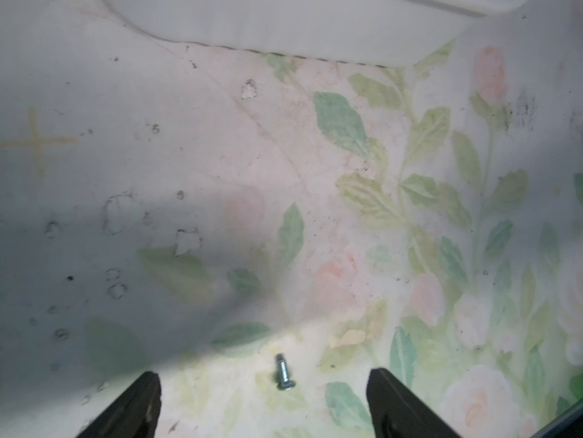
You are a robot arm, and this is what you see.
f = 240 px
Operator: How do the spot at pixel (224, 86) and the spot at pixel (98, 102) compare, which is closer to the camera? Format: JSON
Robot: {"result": "spot at pixel (98, 102)"}
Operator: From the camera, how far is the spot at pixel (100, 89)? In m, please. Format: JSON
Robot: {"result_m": 0.120}
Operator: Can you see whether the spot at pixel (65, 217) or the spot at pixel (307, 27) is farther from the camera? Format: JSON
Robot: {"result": "spot at pixel (307, 27)"}
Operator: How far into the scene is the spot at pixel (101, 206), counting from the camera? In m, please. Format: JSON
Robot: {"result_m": 0.117}
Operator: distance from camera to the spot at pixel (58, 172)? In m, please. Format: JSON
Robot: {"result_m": 0.111}
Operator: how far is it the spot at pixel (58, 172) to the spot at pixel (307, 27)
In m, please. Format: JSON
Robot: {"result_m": 0.142}
